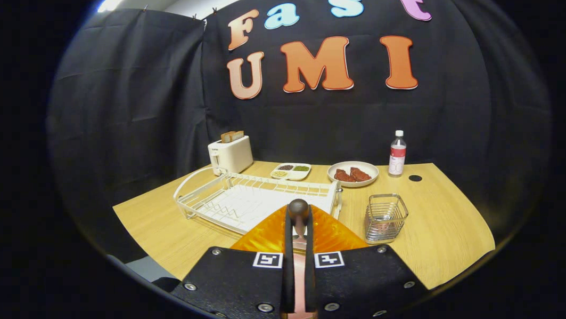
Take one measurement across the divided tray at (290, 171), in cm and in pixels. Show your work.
True size ≈ 15.2 cm
Opposite edges: (272, 170), (309, 172)
Size in pixels = √((309 - 272)² + (172 - 170)²) = 37 px
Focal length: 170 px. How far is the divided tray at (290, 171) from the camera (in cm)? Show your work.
Depth = focal length · true size / size in pixels = 170 · 15.2 / 37 = 69.8 cm
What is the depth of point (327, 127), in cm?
80.4
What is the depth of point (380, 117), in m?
0.708
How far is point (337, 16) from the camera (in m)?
0.667
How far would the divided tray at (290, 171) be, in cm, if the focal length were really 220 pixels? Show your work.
Depth = focal length · true size / size in pixels = 220 · 15.2 / 37 = 90.4 cm
